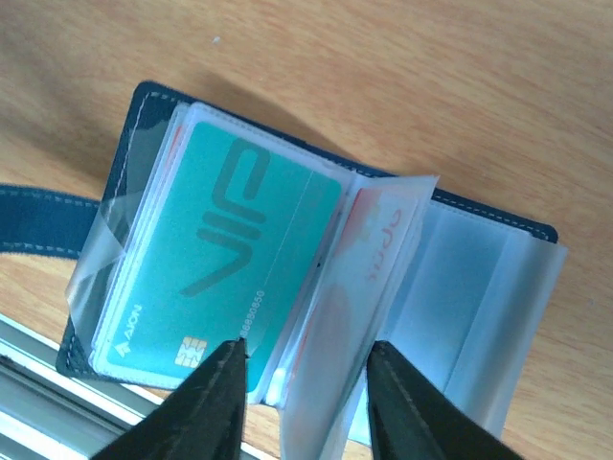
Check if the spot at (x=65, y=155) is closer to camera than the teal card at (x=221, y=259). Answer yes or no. No
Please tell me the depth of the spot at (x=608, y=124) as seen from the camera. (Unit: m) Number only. 0.139
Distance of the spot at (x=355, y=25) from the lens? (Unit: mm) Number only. 142
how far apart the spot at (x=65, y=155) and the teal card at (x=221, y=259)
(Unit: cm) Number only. 8.5
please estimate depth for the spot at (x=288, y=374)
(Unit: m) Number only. 0.139
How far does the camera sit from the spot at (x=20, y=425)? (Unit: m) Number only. 0.161
